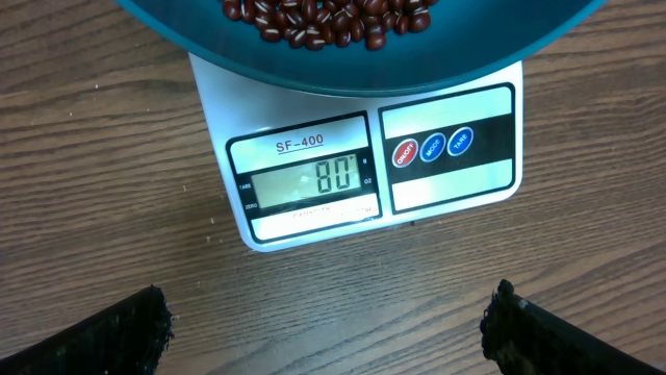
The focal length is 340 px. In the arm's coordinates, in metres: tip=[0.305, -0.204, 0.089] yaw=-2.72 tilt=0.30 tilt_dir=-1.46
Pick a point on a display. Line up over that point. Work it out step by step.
Display: at (308, 179)
Spot straight below the gripper: (318, 225)
Error right in the picture ≈ -0.005 m
Error up in the picture ≈ 0.025 m
Picture right, in the arm's axes = (cos(yaw), sin(yaw)) = (cos(-2.72), sin(-2.72)) = (-0.912, -0.409)
Picture up, in the arm's axes = (-sin(yaw), cos(yaw)) = (0.409, -0.912)
Move = error right · picture right + error up · picture up = -0.005 · (-0.912, -0.409) + 0.025 · (0.409, -0.912) = (0.015, -0.021) m
New position = tip + move = (0.305, -0.204) + (0.015, -0.021) = (0.320, -0.225) m
Distance to move = √(0.015² + (-0.021)²) = 0.026 m
Lined up before moving (within 0.02 m)? 0.026 ≥ 0.02, so no
